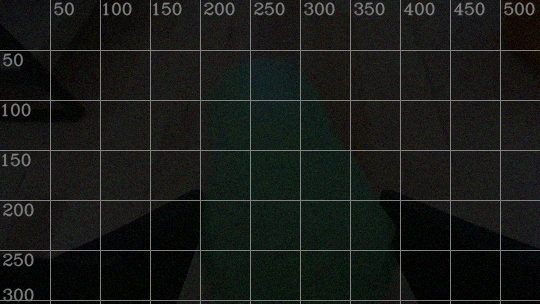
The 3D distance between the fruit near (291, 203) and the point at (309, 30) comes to 18cm.
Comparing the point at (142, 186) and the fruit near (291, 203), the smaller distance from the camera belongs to the fruit near (291, 203).
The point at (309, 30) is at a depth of 22cm.
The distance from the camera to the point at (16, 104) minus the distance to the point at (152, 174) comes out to 4cm.
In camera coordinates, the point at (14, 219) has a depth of 15cm.
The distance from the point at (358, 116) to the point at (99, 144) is 17cm.
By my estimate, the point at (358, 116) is 17cm from the camera.
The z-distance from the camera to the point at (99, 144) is 18cm.
